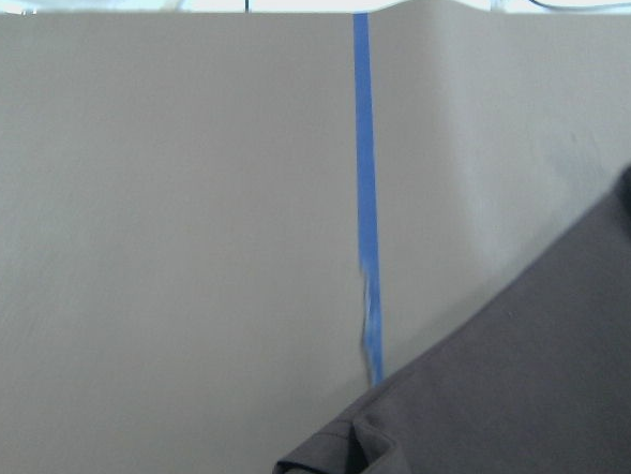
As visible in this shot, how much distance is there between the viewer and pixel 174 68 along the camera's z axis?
33.0 centimetres

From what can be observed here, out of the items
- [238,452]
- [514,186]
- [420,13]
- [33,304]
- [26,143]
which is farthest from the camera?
[420,13]

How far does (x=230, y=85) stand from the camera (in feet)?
1.05

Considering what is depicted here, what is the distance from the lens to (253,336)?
0.758 feet

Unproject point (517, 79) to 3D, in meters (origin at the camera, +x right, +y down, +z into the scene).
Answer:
(0.129, -0.100, 0.319)

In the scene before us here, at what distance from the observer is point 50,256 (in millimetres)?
256

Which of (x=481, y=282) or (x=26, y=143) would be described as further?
(x=26, y=143)

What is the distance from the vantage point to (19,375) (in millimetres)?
223

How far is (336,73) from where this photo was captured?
325mm

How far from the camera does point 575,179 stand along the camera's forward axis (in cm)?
27.6

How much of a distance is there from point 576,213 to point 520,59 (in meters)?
0.12

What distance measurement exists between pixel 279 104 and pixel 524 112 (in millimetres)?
150

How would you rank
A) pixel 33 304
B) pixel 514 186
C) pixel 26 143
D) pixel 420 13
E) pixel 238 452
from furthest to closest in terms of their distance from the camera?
1. pixel 420 13
2. pixel 26 143
3. pixel 514 186
4. pixel 33 304
5. pixel 238 452

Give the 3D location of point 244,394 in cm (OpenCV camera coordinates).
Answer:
(-3.1, 6.9, 21.7)

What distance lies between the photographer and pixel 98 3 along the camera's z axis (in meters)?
0.52

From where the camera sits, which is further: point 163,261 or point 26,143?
point 26,143

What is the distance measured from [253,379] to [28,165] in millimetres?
187

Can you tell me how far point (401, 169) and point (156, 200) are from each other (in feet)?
0.45

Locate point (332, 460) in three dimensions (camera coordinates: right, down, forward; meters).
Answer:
(0.007, 0.090, 0.200)

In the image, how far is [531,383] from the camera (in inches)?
8.55

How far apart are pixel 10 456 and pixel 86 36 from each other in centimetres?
27.4

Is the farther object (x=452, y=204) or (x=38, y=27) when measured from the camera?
(x=38, y=27)

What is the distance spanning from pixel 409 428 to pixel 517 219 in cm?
12.5
